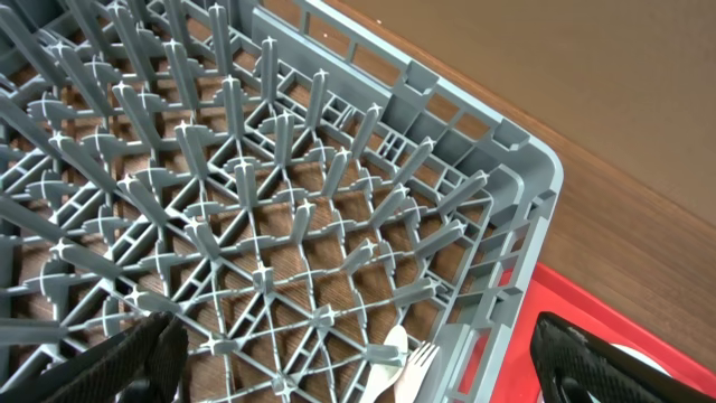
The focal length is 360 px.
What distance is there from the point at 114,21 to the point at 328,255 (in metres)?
0.27

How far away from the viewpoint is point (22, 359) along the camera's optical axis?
0.26 metres

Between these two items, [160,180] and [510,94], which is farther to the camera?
[510,94]

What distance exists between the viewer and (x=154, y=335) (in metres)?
0.08

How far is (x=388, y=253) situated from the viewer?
335 mm

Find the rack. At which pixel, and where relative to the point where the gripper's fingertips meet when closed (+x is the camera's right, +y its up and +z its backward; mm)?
(526, 168), offset (160, 68, -245)

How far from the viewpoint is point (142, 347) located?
0.08 m

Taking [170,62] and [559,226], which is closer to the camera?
[170,62]

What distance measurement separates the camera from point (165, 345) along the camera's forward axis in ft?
0.28

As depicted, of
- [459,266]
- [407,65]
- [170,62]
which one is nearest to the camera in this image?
[170,62]

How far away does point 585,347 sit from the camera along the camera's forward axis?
0.07m

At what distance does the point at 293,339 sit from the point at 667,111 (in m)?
0.43

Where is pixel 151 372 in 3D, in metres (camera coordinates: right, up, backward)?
(-0.047, -0.038, -0.082)

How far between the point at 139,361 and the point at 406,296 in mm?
254

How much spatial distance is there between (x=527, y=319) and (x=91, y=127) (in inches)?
17.92

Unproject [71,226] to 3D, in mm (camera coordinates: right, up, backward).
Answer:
(-229, -17, -288)

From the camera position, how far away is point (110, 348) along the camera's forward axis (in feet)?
0.23

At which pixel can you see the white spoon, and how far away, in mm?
(383, 377), 295 mm

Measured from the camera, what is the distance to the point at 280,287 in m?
0.32
